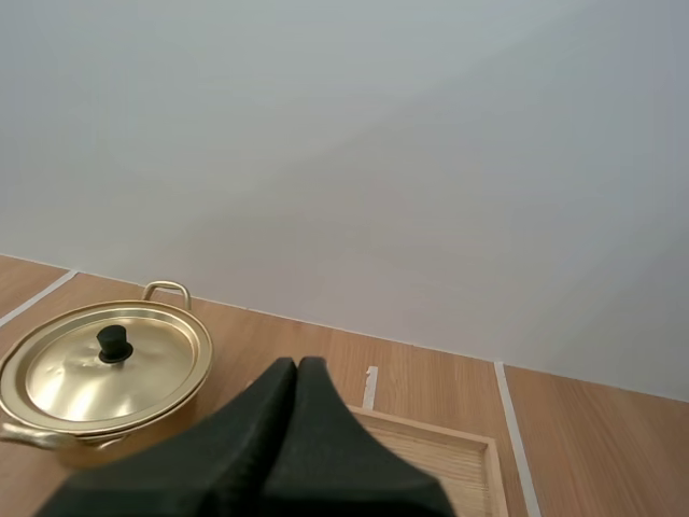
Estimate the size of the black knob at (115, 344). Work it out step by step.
Real size: about 3.3 cm
Edge pixels: (113, 325), (117, 362)
Size in pixels = sqrt((117 - 113)^2 + (362 - 325)^2) = 37 px
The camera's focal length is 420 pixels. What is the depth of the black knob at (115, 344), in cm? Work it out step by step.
Depth = focal length * real size / size in pixels = 420 * 3.3 / 37 = 37.5 cm
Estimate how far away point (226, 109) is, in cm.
45.5
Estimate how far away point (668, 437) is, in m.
0.48
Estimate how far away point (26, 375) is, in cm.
34.7
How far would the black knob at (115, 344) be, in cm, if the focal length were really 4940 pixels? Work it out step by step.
Depth = focal length * real size / size in pixels = 4940 * 3.3 / 37 = 440.6 cm
